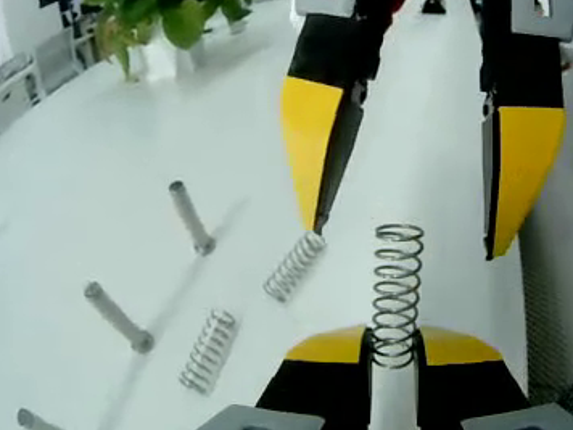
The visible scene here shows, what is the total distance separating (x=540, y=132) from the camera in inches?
2.77

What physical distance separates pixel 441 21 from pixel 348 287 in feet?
2.549

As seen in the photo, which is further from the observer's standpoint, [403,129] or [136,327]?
[403,129]

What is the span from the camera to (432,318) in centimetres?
17.5

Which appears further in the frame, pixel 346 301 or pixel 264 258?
pixel 264 258

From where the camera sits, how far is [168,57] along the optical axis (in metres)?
0.571

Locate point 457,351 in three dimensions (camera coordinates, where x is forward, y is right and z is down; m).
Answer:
(0.085, 0.047, 0.042)

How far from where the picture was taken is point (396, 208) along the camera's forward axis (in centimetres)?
24.5

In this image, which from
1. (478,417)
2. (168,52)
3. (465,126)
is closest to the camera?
(478,417)

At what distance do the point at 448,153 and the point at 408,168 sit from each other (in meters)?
0.045

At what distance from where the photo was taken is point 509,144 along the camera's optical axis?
0.247 ft

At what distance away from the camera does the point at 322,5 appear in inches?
3.48

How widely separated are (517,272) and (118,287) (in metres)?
0.287

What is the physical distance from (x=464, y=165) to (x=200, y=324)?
0.247 m

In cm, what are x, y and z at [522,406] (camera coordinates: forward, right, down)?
(5.3, 4.7, 4.5)

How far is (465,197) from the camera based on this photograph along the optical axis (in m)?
0.237

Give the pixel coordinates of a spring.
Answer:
(398, 282)

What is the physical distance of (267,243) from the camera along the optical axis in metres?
0.246
